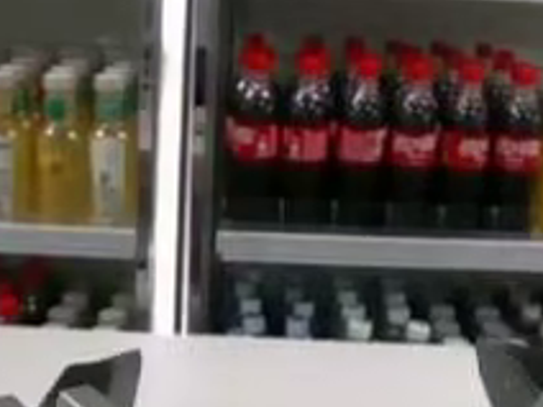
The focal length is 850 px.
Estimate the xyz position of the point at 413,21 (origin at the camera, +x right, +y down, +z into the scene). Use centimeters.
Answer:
(23.8, -30.4, 140.6)

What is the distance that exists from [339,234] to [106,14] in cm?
58.2

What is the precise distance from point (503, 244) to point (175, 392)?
70.5 cm

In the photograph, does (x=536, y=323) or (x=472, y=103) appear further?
(x=536, y=323)

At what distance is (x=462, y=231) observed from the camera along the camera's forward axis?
3.801 ft

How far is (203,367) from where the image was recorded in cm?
55.7

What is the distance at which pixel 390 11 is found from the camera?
1.40 meters

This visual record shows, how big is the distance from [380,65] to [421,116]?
8.9 centimetres

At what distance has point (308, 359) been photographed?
0.58 metres

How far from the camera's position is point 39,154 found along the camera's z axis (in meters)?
1.13

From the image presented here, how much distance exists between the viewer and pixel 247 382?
0.54m

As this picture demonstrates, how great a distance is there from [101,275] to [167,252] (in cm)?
37.2

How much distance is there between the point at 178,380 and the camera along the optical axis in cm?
53.9

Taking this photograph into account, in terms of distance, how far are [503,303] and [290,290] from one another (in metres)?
0.34

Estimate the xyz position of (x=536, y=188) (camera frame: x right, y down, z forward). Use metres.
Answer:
(0.367, -0.022, 1.165)

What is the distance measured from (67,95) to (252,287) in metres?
0.44

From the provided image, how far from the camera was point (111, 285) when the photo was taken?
135.0cm

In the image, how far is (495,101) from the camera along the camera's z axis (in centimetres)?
113.0

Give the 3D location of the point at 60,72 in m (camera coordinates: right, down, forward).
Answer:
(-0.282, -0.175, 1.140)
